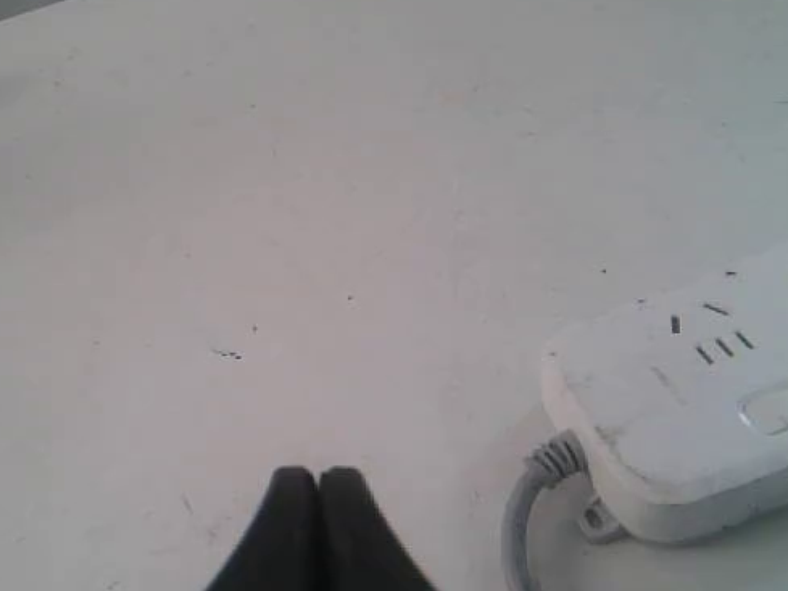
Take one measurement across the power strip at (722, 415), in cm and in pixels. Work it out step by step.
Actual span ≈ 6.4 cm
Endpoints: (673, 292), (760, 510)
Span in the image = √((760 − 673)² + (510 − 292)²) = 235 px
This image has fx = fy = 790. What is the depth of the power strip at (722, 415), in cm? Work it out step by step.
Distance = focal length × actual span / span in the image = 790 × 6.4 / 235 = 21.5 cm
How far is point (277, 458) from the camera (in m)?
0.271
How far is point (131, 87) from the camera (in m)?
0.512
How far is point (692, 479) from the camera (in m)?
0.197
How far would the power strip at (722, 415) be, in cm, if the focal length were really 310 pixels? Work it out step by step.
Distance = focal length × actual span / span in the image = 310 × 6.4 / 235 = 8.4 cm
